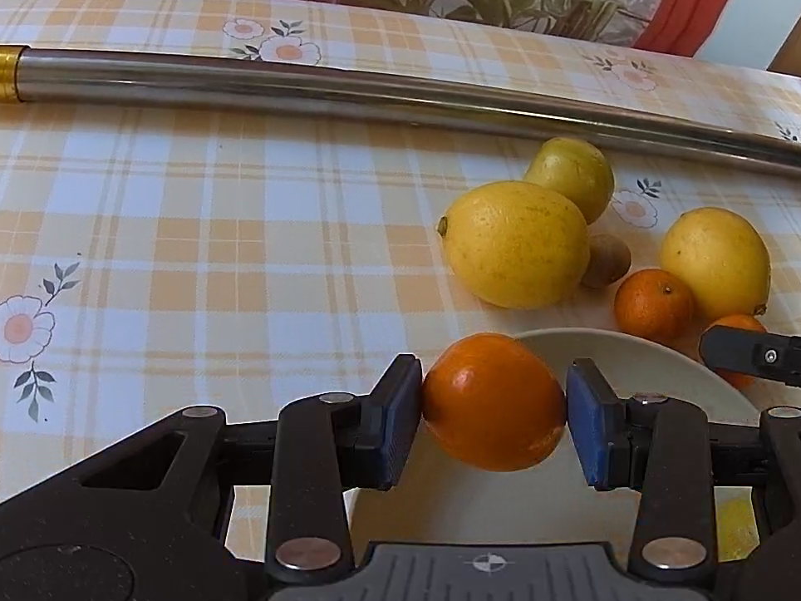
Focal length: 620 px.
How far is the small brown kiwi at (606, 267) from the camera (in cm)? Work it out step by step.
True span ≈ 2.6 cm
Edges: (603, 287), (613, 235)
Apparent span = sqrt((613 - 603)^2 + (287 - 235)^2) = 53 px
Depth = focal length * true span / apparent span = 620 * 2.6 / 53 = 30.4 cm
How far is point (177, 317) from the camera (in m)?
0.220
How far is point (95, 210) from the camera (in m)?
0.236
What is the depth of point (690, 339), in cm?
29.9
